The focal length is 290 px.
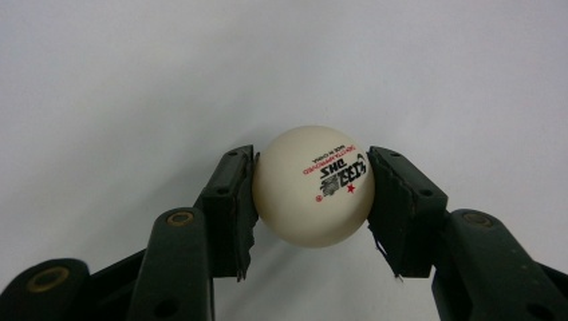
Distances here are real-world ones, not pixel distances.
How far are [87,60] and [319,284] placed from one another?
0.156 m

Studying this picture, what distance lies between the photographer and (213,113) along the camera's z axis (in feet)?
0.466

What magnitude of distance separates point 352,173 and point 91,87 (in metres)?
0.136

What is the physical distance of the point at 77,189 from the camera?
0.445ft

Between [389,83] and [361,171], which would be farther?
[389,83]

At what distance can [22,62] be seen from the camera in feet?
0.464

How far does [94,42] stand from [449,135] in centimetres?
18.3

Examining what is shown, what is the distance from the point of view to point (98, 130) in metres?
0.139

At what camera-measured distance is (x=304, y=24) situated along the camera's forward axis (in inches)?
5.86

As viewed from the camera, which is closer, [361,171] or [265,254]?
[361,171]

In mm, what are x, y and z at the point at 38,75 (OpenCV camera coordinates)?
(-120, -42, 141)

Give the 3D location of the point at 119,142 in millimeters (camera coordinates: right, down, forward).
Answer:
(-79, -9, 139)

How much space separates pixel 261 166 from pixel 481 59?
140 mm

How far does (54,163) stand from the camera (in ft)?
0.448

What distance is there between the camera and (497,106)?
14.7 centimetres

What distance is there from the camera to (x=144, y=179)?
0.137 m

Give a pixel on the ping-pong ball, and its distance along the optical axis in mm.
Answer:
(312, 185), 70 mm
